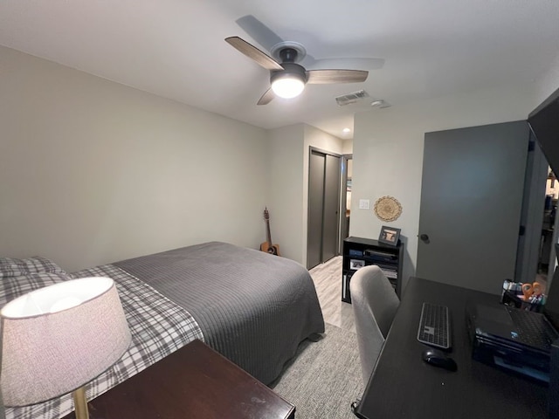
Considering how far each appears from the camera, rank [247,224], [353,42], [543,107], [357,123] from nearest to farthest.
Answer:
[543,107] → [353,42] → [357,123] → [247,224]

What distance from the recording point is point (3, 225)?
1.67 metres

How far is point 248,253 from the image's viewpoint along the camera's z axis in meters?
2.40

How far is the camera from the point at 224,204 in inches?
128

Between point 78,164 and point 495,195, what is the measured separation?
3.85m

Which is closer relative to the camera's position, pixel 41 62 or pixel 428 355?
pixel 428 355

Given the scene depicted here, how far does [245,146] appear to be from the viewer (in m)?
3.48

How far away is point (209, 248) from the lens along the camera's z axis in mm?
2605

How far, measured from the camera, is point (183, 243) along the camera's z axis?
9.20 feet

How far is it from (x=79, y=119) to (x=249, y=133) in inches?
81.2

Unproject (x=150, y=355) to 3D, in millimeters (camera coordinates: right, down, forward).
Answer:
(-592, 672, 1014)

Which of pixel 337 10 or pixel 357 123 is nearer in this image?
pixel 337 10

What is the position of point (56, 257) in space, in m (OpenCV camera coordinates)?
(-1.93, 0.41, 1.91)

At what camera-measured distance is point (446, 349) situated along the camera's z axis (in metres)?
0.91

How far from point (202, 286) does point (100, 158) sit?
162 cm

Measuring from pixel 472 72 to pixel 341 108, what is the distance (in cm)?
124

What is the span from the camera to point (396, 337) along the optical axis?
39.2 inches

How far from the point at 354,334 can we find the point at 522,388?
1.57 meters

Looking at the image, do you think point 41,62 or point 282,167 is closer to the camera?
point 41,62

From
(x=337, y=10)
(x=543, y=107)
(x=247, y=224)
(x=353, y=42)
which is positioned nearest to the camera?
(x=543, y=107)

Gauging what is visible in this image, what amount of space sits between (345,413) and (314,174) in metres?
2.97

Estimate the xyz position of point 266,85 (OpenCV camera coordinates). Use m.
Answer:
(-0.12, -1.21, 2.16)

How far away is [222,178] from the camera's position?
3188 millimetres
